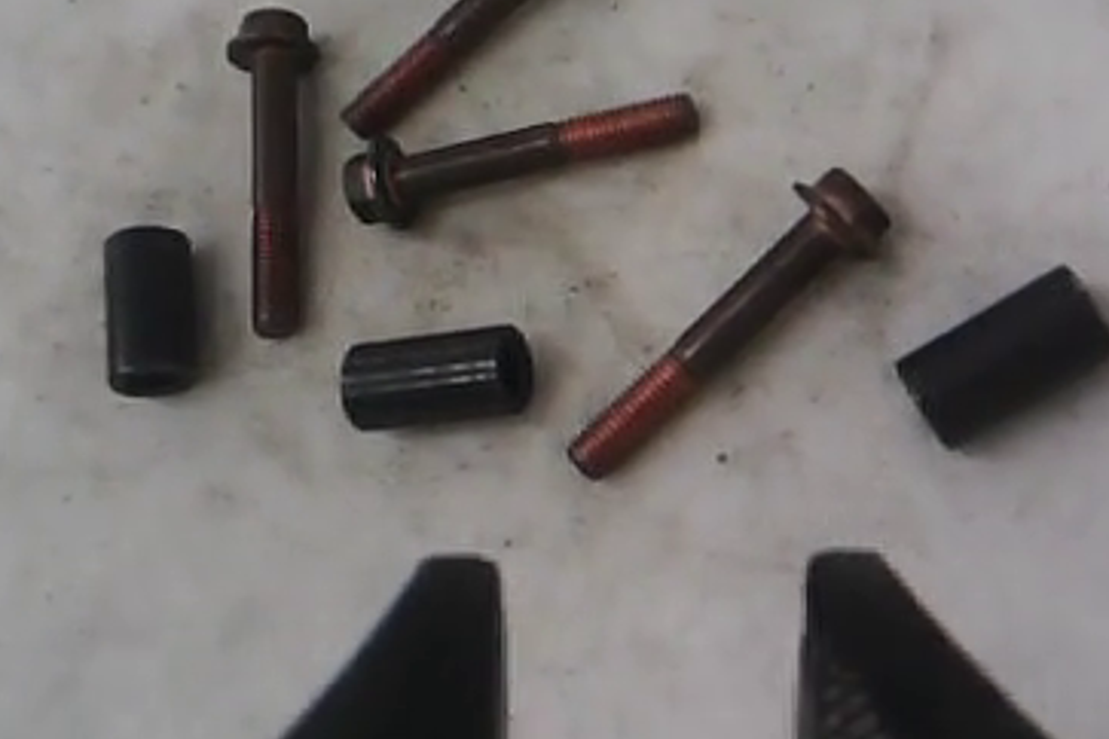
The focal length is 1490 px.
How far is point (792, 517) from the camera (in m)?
0.270
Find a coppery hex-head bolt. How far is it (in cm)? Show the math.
Pixel: (844, 224)
Endpoints: (580, 434), (868, 192)
Apparent size = √((868 − 580)² + (434 − 192)²) = 376 px
True size ≈ 7.1 cm
Depth = focal length × true size ÷ apparent size = 1490 × 7.1 ÷ 376 = 28.1 cm
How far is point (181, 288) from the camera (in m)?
0.327
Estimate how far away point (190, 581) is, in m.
0.309
